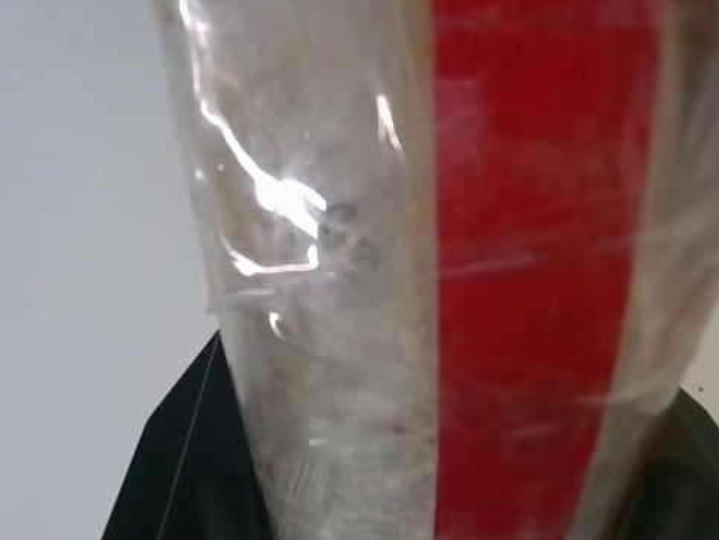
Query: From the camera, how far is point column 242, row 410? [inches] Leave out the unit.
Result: 2.8
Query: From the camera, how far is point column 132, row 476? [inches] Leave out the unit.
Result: 2.5
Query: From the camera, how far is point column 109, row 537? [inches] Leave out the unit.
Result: 2.4
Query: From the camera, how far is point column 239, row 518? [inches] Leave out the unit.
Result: 2.5
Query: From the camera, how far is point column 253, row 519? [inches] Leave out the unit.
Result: 2.6
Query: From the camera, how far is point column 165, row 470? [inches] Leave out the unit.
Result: 2.5
